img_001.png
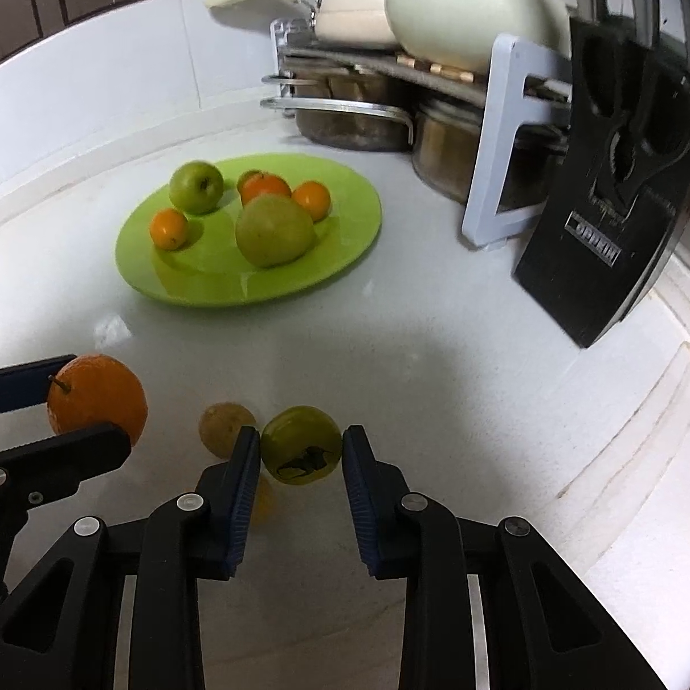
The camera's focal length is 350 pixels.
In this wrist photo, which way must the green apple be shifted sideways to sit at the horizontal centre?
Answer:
Right.
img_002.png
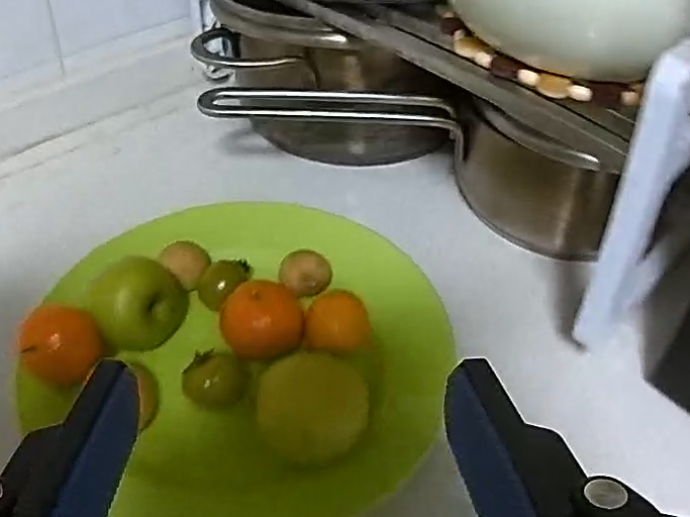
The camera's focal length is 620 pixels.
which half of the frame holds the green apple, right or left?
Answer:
Left.
